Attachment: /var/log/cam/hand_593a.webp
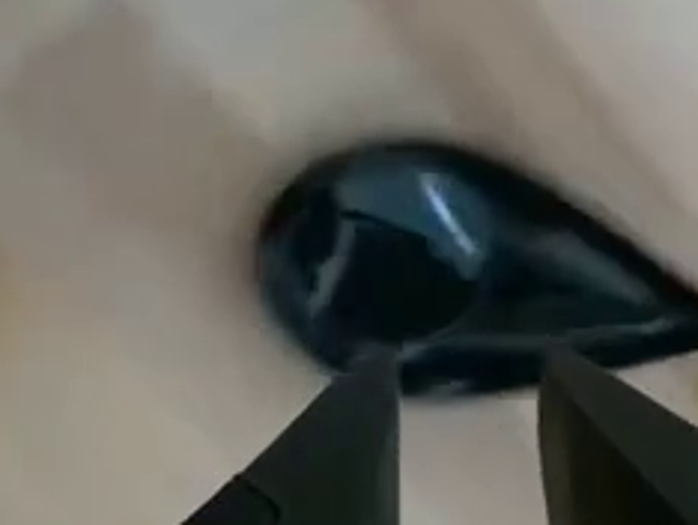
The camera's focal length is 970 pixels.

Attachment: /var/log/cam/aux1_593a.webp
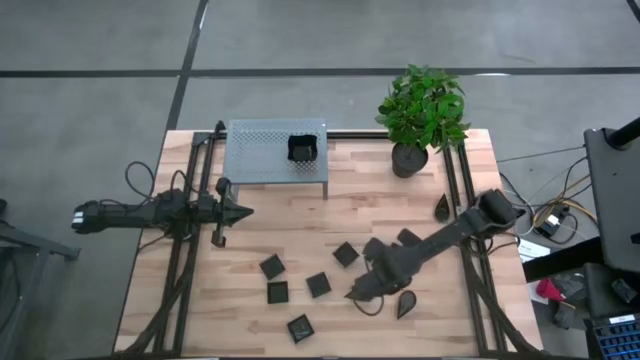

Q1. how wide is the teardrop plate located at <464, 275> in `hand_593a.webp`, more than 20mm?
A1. Yes

